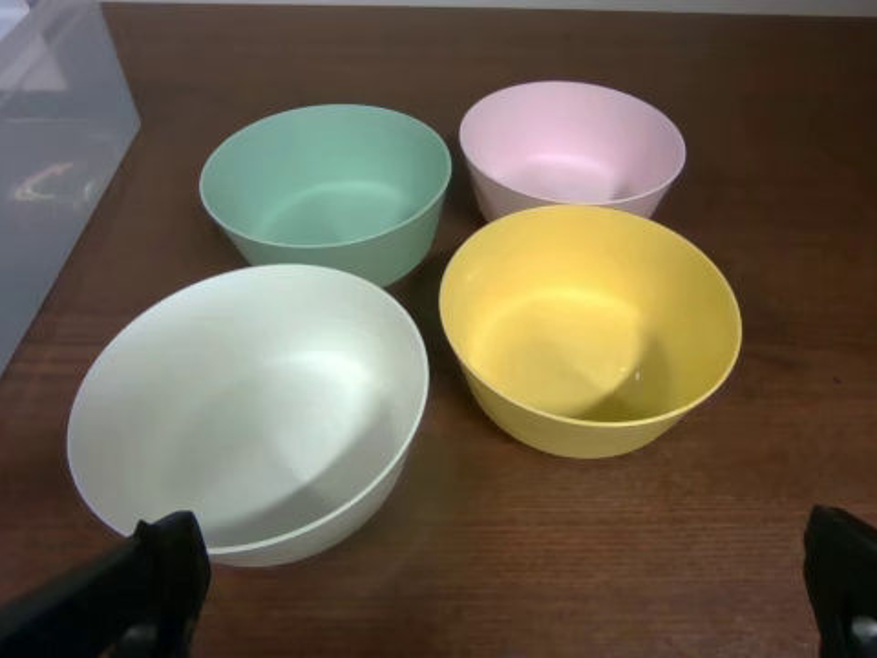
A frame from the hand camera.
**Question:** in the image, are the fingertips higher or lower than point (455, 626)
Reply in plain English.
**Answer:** The fingertips are higher in the image.

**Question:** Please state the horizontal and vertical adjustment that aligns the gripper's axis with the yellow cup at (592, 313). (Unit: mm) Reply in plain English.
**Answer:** The in-plane displacement from the gripper axis to the yellow cup at (592, 313) amounts to 49 mm to the right and 45 mm down.

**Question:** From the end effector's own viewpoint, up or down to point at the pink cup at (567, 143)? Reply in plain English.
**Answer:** For the jaws to point directly at the pink cup at (567, 143), the camera frame direction is up.

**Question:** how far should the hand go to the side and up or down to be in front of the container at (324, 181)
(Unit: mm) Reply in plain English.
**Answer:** For a straight-on approach to the container at (324, 181), shift the end effector 100 mm to the left and 4 mm up.

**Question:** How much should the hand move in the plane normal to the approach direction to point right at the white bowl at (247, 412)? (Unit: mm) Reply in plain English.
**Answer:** The sideways and vertical offset from the gripper's axis to the white bowl at (247, 412) is 104 mm to the left and 66 mm down.

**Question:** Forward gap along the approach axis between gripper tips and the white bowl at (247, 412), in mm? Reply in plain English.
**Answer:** Counting only the direction the gripper points, the white bowl at (247, 412) is ahead of the jaw tips by 140 mm.

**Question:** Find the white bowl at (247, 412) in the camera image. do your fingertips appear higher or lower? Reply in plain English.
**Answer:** The fingertips are lower in the camera image.

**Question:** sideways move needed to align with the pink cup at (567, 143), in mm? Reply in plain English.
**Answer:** The lateral shift required before the jaws line up with the pink cup at (567, 143) is 45 mm to the right.

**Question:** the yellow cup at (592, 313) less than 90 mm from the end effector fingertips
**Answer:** nope

